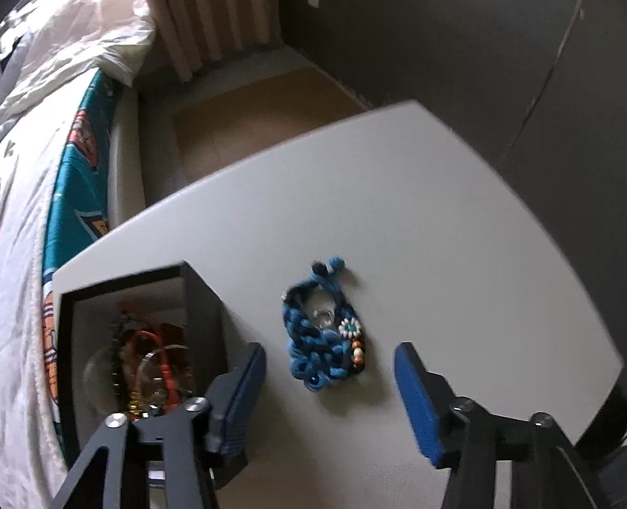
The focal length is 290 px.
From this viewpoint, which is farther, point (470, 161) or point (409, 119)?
point (409, 119)

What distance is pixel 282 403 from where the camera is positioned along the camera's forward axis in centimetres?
15.7

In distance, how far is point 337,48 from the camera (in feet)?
3.075

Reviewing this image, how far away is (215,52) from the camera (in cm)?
112.5

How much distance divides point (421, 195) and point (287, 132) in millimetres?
808

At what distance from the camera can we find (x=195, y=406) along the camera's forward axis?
0.072 meters

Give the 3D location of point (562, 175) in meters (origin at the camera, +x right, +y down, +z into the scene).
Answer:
(0.498, -0.173, 0.404)

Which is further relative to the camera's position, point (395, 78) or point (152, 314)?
point (395, 78)

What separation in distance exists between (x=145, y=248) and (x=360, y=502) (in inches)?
9.62

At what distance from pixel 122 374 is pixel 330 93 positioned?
116.2cm

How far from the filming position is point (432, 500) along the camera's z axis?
0.388ft

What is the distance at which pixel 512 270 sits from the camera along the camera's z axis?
0.612ft

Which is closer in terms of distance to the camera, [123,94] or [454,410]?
[454,410]

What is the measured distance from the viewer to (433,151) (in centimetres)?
24.5

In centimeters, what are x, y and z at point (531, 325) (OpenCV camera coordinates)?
(16.3, 5.0, 16.6)

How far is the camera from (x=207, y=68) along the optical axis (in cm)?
118.5

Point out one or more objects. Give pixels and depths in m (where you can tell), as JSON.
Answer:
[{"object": "bed", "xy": [9, 239]}, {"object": "white desk", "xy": [443, 230], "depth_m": 0.206}, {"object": "black jewelry box", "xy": [205, 309], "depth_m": 0.154}, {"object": "blue braided bracelet", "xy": [324, 328]}]

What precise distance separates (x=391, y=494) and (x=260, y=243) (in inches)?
7.63
